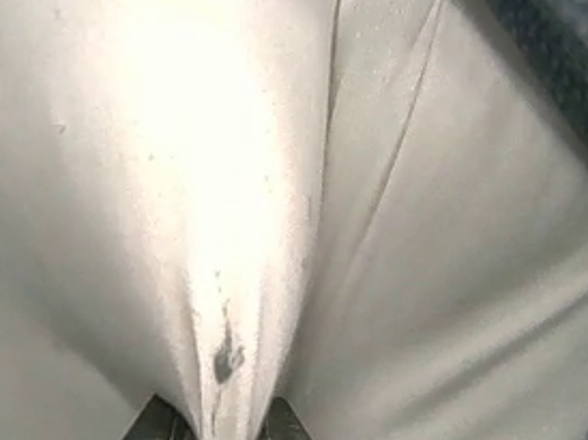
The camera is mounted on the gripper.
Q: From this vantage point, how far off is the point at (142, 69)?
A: Looks like 13.3 cm.
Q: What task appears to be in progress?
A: Gripping or pulling pale material
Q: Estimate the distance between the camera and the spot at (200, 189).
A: 12.5 cm or so.
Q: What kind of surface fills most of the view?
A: Most of the view is filled by a pale, creased surface that looks like fabric.
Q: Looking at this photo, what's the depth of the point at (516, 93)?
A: About 15.3 cm.
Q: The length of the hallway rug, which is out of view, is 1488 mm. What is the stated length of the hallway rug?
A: The stated length of the hallway rug is 1488 mm.
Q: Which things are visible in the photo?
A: The photo shows pale folded material with a dark mark, two dark gripper tips at the bottom edge, and a dark textured area in the upper right corner.
